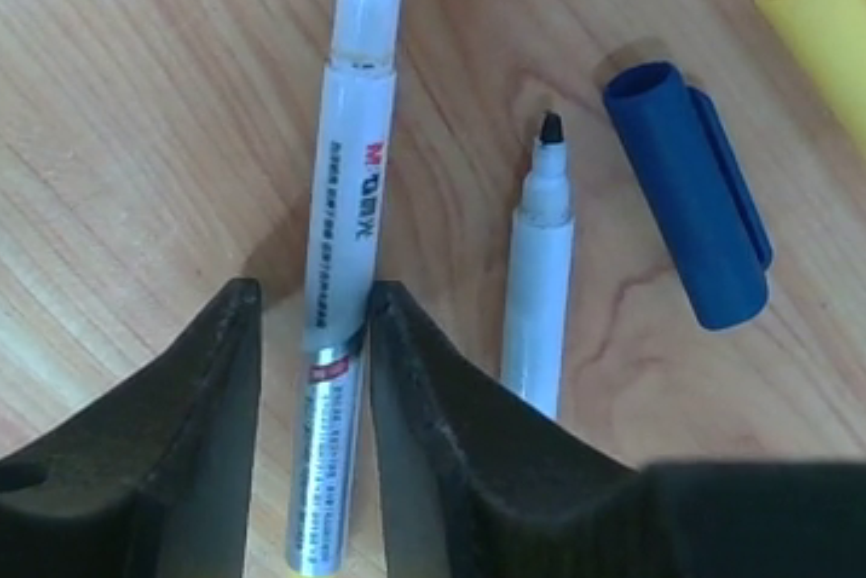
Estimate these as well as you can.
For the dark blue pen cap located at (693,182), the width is 15 mm.
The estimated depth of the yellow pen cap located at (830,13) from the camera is 122 mm.
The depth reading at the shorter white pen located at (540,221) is 138 mm.
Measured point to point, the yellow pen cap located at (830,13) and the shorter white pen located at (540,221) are 47 mm apart.
